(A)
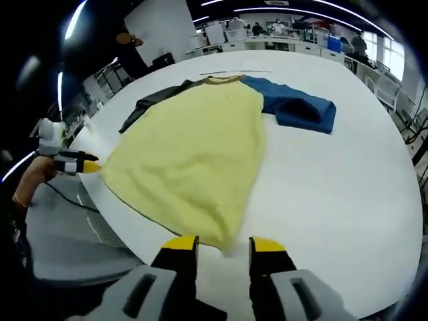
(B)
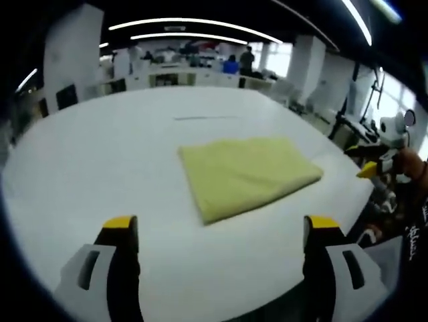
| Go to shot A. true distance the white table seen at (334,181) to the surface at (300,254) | 10.1 cm |
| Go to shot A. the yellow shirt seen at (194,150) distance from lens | 21.6 cm |
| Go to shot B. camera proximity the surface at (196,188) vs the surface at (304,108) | The surface at (196,188) |
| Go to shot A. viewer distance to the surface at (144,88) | 65.6 cm |
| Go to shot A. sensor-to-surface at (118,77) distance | 371.9 cm |
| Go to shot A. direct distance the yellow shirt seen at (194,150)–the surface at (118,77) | 682.2 cm |
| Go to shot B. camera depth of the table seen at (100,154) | 30.4 cm |
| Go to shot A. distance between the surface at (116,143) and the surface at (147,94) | 35.8 cm |
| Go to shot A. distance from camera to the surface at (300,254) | 10.8 cm |
